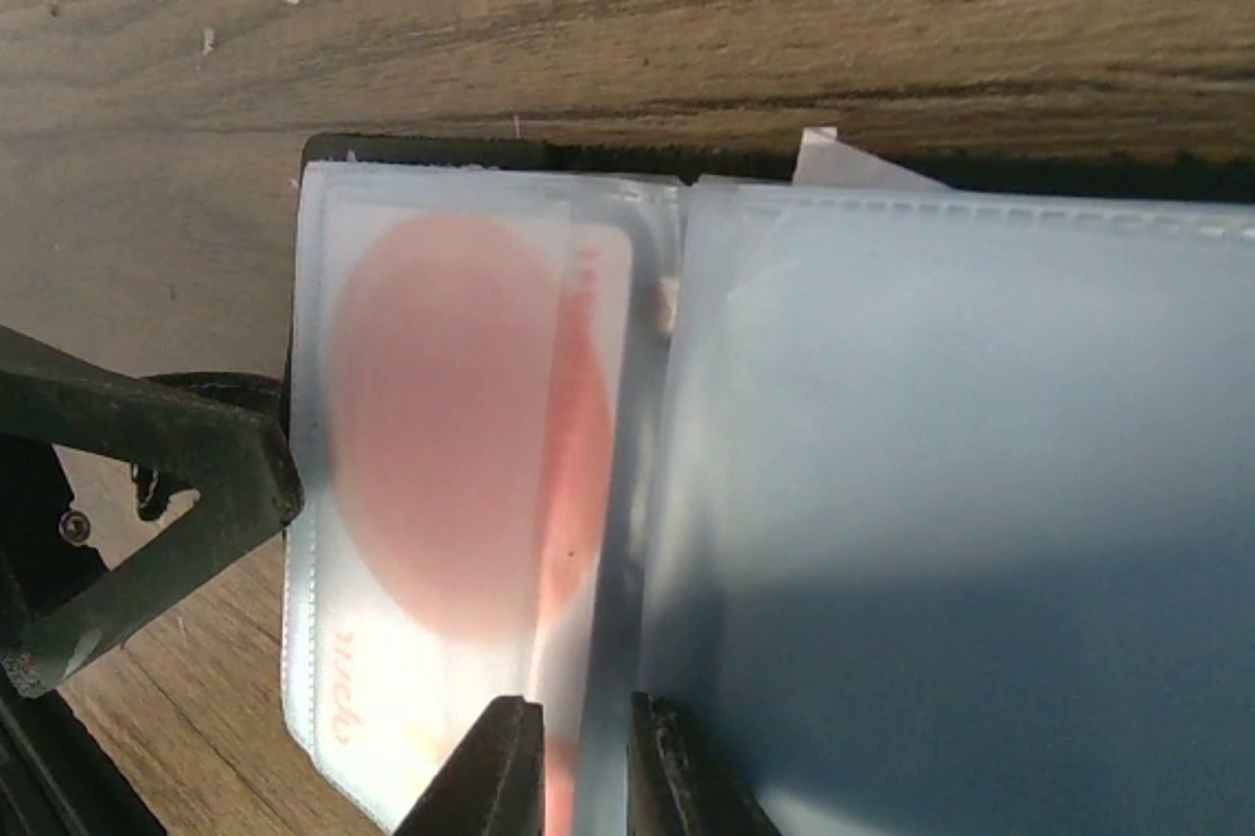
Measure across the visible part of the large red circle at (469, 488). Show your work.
True size ≈ 5.1 cm
Endpoints: (469, 215), (469, 637)
Apparent size = 637 - 215 = 422 px
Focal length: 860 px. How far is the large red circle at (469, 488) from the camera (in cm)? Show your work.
Distance = focal length * true size / apparent size = 860 * 5.1 / 422 = 10.4 cm
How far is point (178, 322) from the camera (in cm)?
18.6
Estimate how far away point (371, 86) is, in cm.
12.7
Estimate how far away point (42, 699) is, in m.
0.320
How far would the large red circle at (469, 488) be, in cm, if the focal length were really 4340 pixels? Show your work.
Distance = focal length * true size / apparent size = 4340 * 5.1 / 422 = 52.5 cm
